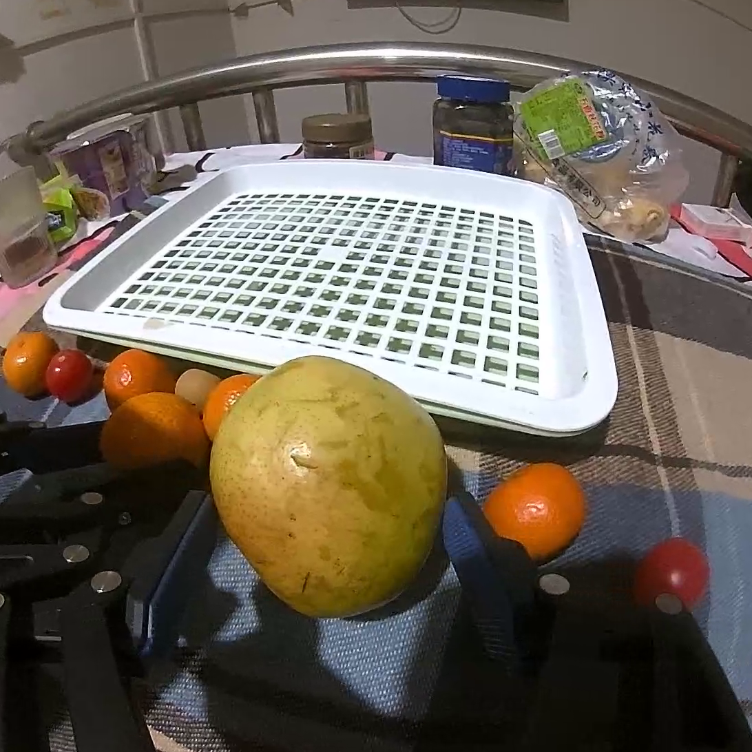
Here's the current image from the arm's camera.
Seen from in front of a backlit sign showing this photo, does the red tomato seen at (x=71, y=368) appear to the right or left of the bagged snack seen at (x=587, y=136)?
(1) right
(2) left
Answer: 2
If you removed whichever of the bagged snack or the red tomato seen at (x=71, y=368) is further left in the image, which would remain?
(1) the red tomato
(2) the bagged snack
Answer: 2
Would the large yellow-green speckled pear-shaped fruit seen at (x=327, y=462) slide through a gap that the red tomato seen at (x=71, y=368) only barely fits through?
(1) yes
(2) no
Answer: 2
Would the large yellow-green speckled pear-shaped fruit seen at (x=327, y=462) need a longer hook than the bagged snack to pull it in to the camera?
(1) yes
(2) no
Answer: 2
